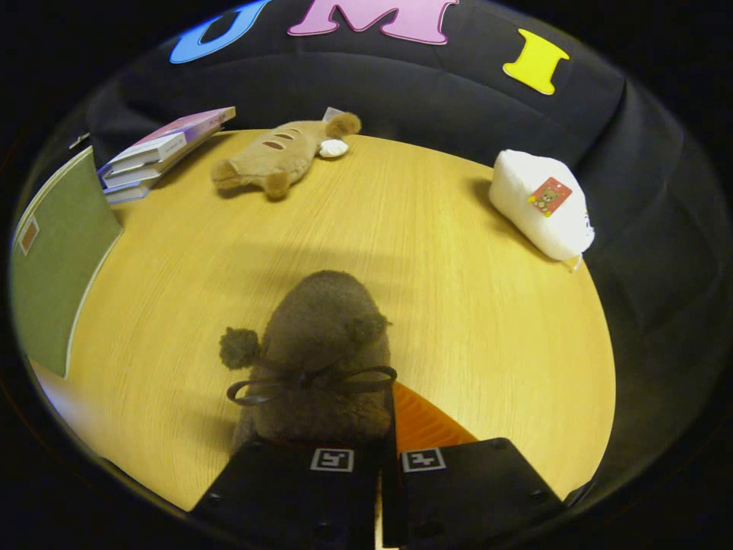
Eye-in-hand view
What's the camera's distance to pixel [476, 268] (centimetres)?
25 centimetres.

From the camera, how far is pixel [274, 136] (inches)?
11 inches.

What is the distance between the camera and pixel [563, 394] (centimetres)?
17 centimetres.

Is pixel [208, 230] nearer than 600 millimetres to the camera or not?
Yes.

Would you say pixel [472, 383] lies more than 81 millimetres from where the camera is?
Yes.

